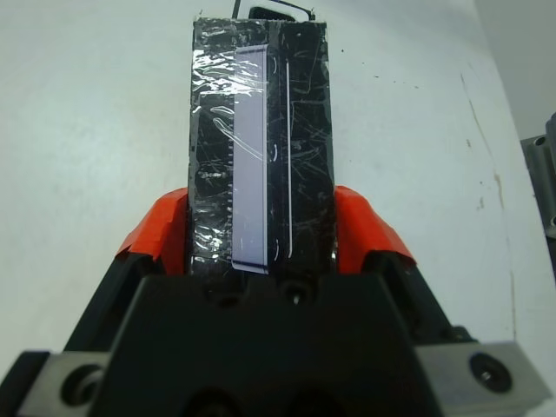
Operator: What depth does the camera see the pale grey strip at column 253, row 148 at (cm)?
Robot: I'd estimate 10.9 cm.
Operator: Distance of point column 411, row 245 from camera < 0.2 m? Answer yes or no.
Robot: yes
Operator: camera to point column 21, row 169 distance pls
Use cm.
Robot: About 10.7 cm.
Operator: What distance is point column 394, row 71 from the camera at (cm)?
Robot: Looks like 19.8 cm.
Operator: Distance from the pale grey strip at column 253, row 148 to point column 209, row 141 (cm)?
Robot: 1.8 cm or so.
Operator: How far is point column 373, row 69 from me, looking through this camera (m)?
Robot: That's 0.192 m.
